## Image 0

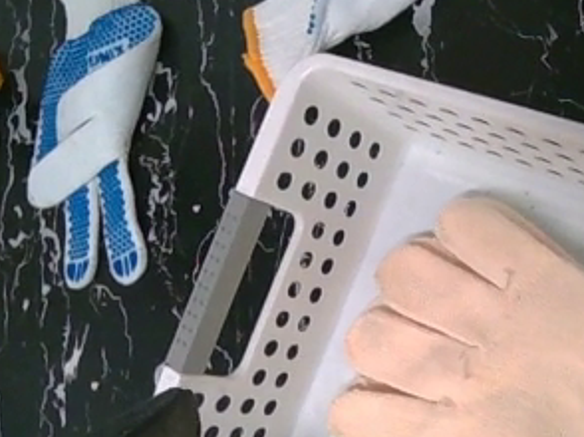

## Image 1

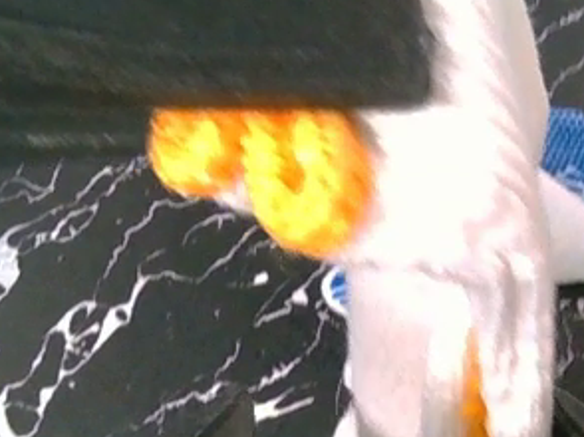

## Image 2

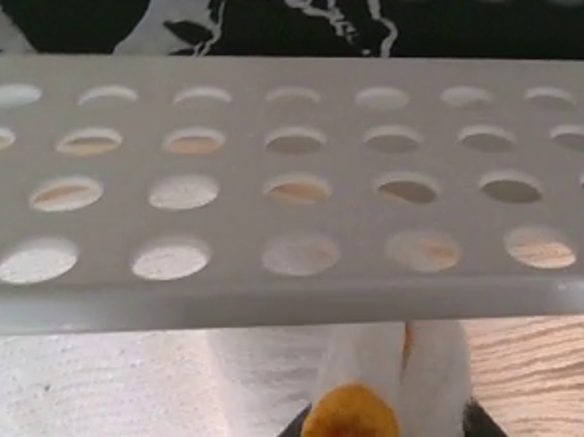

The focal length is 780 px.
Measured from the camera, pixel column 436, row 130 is 121 mm away.
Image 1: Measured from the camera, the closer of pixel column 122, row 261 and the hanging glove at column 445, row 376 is the hanging glove at column 445, row 376.
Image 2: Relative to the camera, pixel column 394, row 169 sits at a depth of 109 mm.
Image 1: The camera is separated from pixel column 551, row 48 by 431 mm.
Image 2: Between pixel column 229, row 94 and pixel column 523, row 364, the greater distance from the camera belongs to pixel column 523, row 364.
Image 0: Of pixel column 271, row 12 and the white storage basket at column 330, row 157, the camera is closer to the white storage basket at column 330, row 157.
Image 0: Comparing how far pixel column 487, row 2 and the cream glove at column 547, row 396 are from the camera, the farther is pixel column 487, row 2.
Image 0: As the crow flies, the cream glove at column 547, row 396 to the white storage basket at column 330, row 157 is 140 mm.
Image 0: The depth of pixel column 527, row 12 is 366 mm.
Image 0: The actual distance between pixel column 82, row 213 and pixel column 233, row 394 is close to 213 mm.
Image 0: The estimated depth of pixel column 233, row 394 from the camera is 354 mm.
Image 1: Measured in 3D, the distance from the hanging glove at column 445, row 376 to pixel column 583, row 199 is 288 mm.
